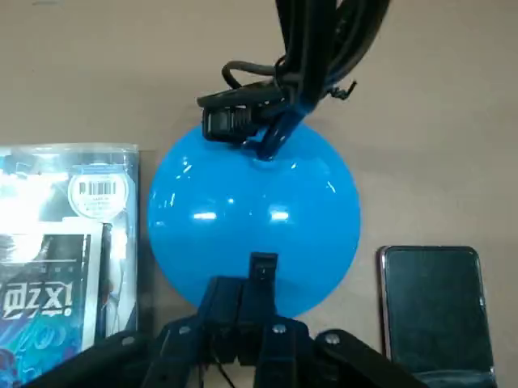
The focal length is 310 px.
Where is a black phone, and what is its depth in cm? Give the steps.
Position in the image: (437, 306)
Endpoints: (379, 322), (487, 313)
Size in the image = √((487 - 379)² + (322 - 313)²) = 108 px
Actual size ≈ 7.7 cm
Depth = focal length · actual size / size in the image = 310 · 7.7 / 108 = 22.1 cm
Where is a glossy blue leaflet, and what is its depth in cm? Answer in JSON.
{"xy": [65, 259], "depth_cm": 17.4}
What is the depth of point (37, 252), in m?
0.172
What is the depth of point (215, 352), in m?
0.114
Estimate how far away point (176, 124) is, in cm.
21.3
